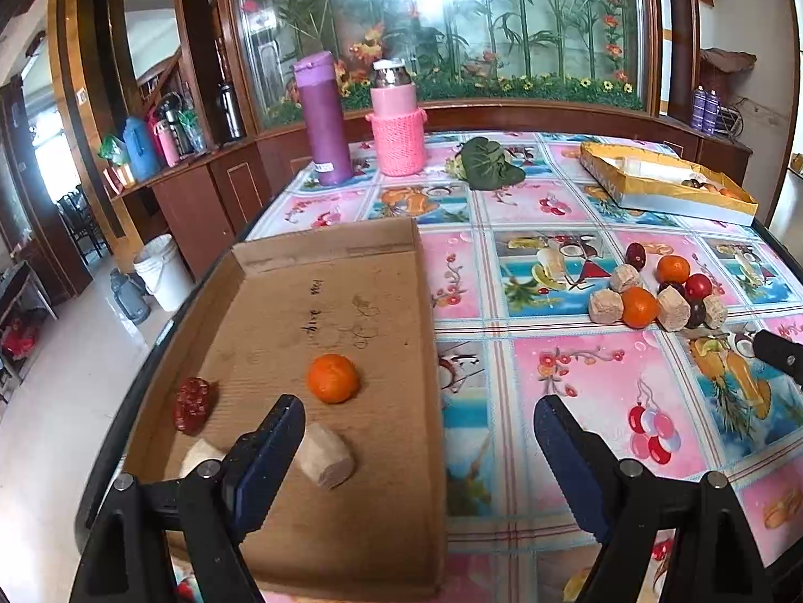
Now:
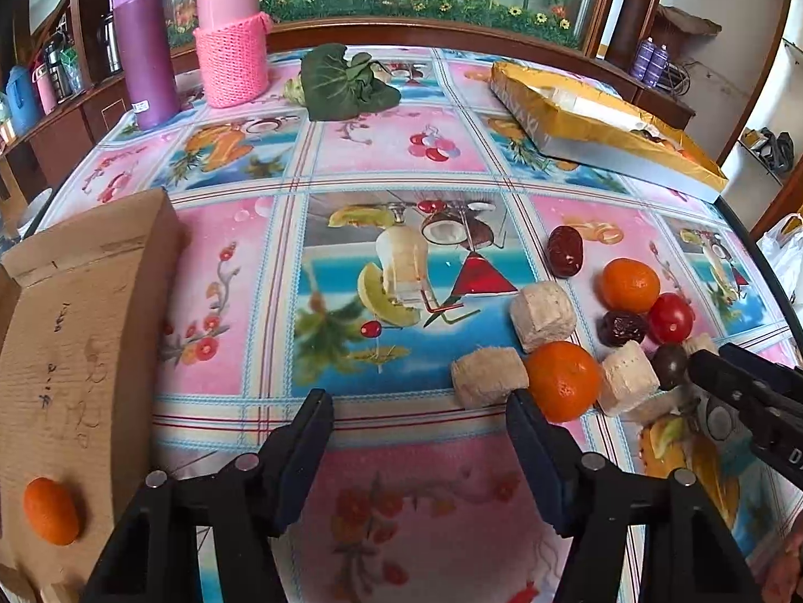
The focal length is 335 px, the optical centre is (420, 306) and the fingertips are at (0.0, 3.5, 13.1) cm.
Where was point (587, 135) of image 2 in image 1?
[646, 191]
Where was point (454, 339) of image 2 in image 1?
[585, 295]
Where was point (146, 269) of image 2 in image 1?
[418, 255]
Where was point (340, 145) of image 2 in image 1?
[498, 205]
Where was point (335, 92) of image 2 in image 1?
[486, 171]
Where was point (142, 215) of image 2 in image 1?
[392, 232]
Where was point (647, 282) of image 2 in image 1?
[680, 264]
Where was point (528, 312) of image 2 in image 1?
[618, 277]
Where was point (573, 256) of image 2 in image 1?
[639, 257]
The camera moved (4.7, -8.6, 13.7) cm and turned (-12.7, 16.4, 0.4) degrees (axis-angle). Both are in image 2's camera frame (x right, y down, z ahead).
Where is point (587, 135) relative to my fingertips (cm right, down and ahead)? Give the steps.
Same point in image 1: (646, 191)
Lens distortion: too large to triangulate
Estimated depth ≈ 23.1 cm
Right of the camera ≈ 14.2 cm
Down from the camera ≈ -14.4 cm
From the fingertips = (right, down, depth) − fingertips = (14.2, -14.4, 23.1) − (0.0, 3.5, 13.1) = (14.2, -17.9, 10.0) cm
Between the fingers? no
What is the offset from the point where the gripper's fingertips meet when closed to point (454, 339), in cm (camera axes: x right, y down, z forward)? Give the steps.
Same point in image 1: (585, 295)
Lens distortion: small
Without the rotation = (585, 295) rotated by (12.7, -16.4, -0.4) degrees = (481, 222)
Parallax in y = 222 − 339 = -117 px
Pixels from centre = 222 − 306 = -84 px
Depth = (focal length × move down − pixels from centre × move ahead) ÷ parallax = (335 × (-8.6) − (-84) × 13.7) ÷ (-117) = (-2881 − (-1150.8)) ÷ (-117) = -1730.2 ÷ (-117) = 14.8 cm
Right of the camera = (x − centre x) × depth ÷ focal length = (454 − 420) × 14.8 ÷ 335 = 1.5 cm
Down from the camera = (y − centre y) × depth ÷ focal length = (339 − 306) × 14.8 ÷ 335 = 1.5 cm
From the fingertips = (right, down, depth) − fingertips = (1.5, 1.5, 14.8) − (0.0, 3.5, 13.1) = (1.5, -2.0, 1.7) cm
Between the fingers? no
